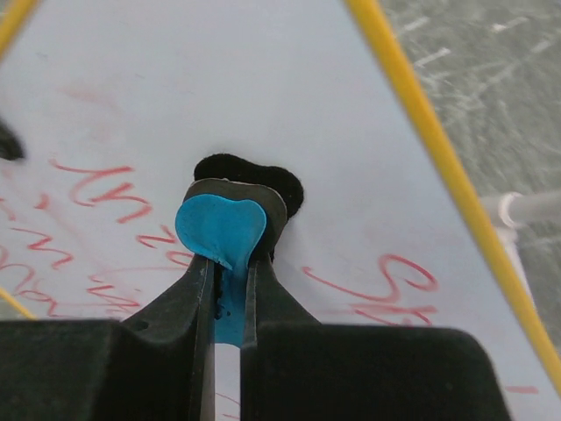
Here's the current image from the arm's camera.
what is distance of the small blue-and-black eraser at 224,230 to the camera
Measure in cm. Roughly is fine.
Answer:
approx. 12 cm
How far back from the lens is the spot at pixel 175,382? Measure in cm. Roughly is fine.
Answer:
approx. 6 cm
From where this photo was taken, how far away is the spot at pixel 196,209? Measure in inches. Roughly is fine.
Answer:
approx. 5 in
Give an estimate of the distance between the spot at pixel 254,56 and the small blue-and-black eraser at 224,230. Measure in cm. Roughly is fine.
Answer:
approx. 5 cm
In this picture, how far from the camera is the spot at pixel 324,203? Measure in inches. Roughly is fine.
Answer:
approx. 5 in
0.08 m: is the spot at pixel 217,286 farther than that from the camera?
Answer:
yes
